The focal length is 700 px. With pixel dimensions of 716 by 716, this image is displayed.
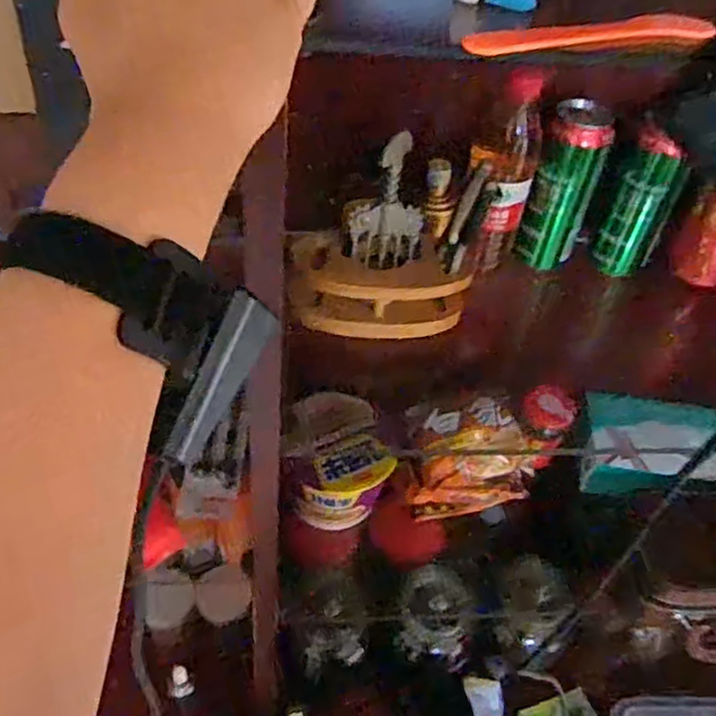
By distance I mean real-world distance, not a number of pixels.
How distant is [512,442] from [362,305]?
0.935ft

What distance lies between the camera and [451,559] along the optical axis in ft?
3.403

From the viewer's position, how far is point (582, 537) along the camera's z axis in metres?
1.019

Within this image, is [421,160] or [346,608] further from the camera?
[346,608]

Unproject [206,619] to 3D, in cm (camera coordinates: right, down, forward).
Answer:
(-21.5, 37.1, 99.6)

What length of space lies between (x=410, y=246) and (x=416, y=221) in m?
0.023

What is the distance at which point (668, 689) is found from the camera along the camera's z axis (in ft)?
3.201

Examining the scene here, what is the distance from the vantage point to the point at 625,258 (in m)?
0.708

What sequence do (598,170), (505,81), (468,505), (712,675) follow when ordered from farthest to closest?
1. (712,675)
2. (468,505)
3. (598,170)
4. (505,81)

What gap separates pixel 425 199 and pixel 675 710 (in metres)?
0.793

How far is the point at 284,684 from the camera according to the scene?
96.3cm

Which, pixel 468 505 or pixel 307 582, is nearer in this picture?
pixel 468 505

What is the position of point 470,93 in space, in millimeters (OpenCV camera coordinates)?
(98, -230, 598)

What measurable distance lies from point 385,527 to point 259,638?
23.5 cm

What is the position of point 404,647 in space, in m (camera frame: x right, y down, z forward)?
(0.064, 0.406, 0.990)

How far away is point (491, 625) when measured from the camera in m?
1.024

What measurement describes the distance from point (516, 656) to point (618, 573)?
188mm

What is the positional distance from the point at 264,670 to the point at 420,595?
240mm

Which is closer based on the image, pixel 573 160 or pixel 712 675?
pixel 573 160

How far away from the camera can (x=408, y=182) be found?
64.4 cm

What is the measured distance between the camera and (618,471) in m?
0.934

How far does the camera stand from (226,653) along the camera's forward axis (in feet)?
3.214

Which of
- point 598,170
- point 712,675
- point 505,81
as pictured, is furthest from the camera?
point 712,675
